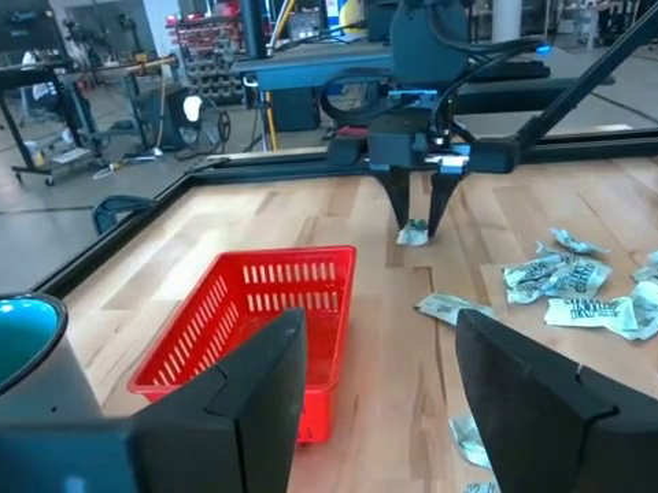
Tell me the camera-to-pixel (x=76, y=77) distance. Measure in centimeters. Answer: ~361.9 centimeters
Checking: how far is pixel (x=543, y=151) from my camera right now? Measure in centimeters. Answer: ~61.8 centimeters
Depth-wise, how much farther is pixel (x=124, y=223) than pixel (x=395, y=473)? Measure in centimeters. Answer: ~33.3 centimeters
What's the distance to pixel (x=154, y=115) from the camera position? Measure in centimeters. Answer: ~369.3 centimeters
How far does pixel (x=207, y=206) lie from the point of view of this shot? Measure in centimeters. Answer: ~63.2 centimeters
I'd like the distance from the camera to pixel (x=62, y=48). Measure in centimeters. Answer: ~338.3 centimeters
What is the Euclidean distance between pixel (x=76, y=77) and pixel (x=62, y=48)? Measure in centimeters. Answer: ~27.0 centimeters
